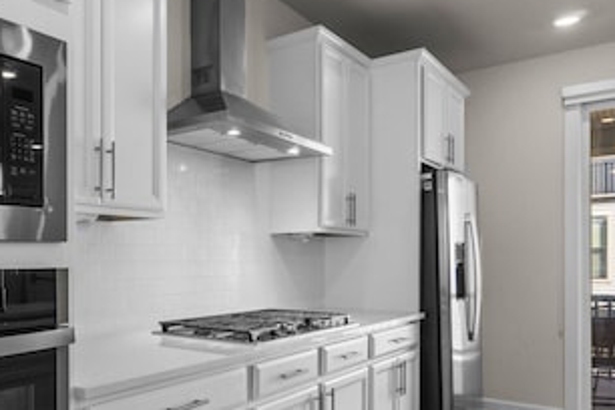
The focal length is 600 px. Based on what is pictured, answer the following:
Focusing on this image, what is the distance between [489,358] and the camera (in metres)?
5.03

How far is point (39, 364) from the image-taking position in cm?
120

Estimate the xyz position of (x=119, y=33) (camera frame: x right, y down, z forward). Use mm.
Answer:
(-632, -571, 1988)

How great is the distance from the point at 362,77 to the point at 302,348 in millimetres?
2071

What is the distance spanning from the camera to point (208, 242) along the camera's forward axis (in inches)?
118

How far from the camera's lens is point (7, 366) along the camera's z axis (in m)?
1.12

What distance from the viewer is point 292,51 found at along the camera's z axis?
3.53 meters

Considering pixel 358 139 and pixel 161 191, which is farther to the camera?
pixel 358 139

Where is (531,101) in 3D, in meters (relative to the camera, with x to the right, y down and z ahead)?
(1.61, -0.74, 5.06)

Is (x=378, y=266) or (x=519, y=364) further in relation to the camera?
(x=519, y=364)

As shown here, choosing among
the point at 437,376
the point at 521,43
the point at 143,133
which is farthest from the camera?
the point at 521,43

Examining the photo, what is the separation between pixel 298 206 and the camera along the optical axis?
3435 mm

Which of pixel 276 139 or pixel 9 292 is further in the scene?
pixel 276 139

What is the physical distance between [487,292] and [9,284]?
444cm

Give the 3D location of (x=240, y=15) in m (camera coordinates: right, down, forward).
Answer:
(-0.34, -0.89, 2.95)

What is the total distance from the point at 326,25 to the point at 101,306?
8.67 ft

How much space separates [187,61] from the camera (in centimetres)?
298

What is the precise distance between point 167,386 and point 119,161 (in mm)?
765

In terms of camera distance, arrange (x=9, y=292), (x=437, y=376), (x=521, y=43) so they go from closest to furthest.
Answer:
(x=9, y=292) → (x=437, y=376) → (x=521, y=43)

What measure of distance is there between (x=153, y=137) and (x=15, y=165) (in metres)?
0.93

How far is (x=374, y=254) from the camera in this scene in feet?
13.0

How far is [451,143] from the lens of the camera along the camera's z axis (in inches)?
173

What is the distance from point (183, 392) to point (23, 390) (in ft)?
2.14
